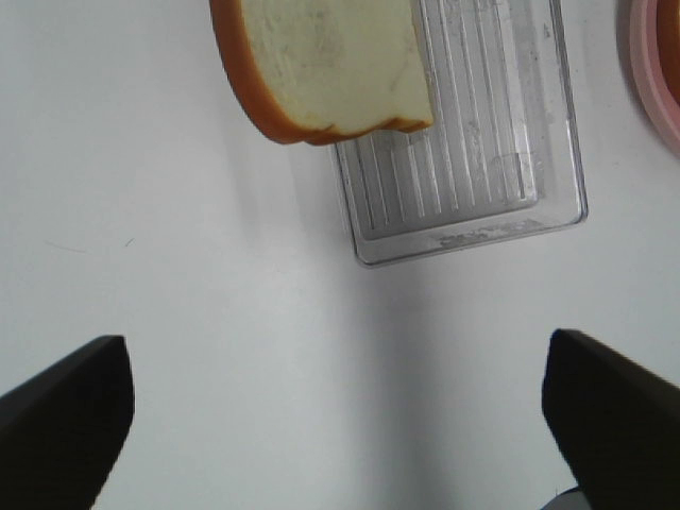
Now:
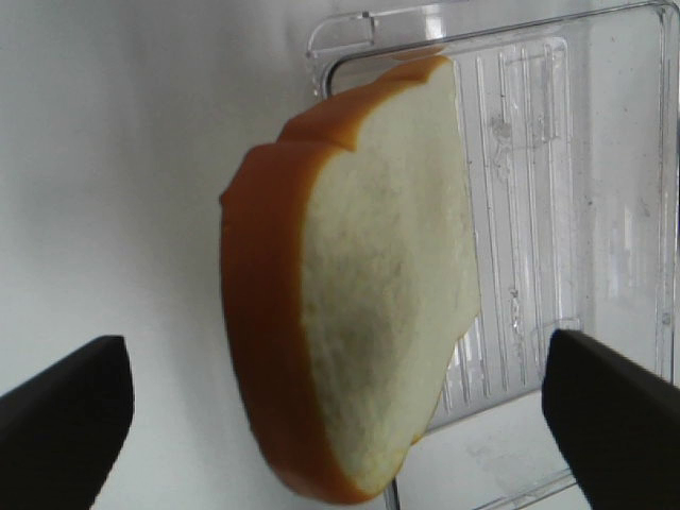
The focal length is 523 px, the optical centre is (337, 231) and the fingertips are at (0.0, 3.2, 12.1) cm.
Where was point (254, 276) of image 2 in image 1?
out of view
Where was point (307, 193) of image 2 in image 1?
out of view
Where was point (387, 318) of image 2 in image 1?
[306, 34]
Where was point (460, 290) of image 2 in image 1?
[399, 82]
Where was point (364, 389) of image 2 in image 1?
[284, 53]
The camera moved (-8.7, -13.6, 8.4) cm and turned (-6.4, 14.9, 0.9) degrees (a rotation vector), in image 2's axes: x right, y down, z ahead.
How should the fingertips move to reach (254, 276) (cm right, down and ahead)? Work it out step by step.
In image 1: out of view, so can't triangulate
Depth by eye ~ 10.3 cm
Right of the camera = (x - centre x) * depth / focal length = (254 - 337) * 10.3 / 523 = -1.6 cm
Down from the camera = (y - centre y) * depth / focal length = (276 - 231) * 10.3 / 523 = 0.9 cm
Offset = (right, down, depth) - fingertips = (-1.6, 0.9, 10.3) - (0.0, 3.2, 12.1) = (-1.6, -2.3, -1.8) cm
Would closing now pinch that exact spot? no
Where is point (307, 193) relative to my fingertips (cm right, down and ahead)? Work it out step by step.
In image 1: out of view, so can't triangulate
Depth by eye ~ 10.3 cm
Right of the camera = (x - centre x) * depth / focal length = (307 - 337) * 10.3 / 523 = -0.6 cm
Down from the camera = (y - centre y) * depth / focal length = (193 - 231) * 10.3 / 523 = -0.7 cm
Offset = (right, down, depth) - fingertips = (-0.6, -0.7, 10.3) - (0.0, 3.2, 12.1) = (-0.6, -3.9, -1.8) cm
Would closing now pinch that exact spot? no
